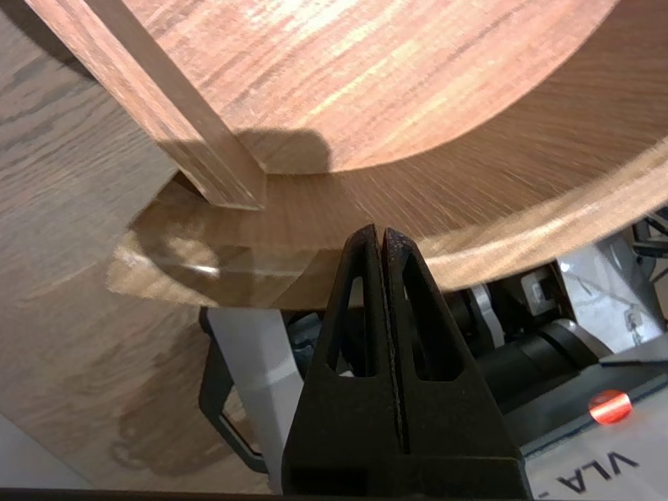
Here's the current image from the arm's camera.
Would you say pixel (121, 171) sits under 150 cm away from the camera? Yes
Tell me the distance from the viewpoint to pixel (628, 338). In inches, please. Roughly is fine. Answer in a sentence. The depth of pixel (628, 338) is 22 in.
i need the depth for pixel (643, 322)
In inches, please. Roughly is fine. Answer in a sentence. In camera coordinates, pixel (643, 322) has a depth of 22 in.
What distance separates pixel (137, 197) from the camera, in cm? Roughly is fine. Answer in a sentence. The distance from the camera to pixel (137, 197) is 71 cm.
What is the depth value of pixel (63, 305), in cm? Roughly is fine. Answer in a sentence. From where the picture was taken, pixel (63, 305) is about 76 cm away.
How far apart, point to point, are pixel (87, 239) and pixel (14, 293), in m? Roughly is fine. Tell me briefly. Straight-line distance, pixel (87, 239) to pixel (14, 293): 0.16 m.
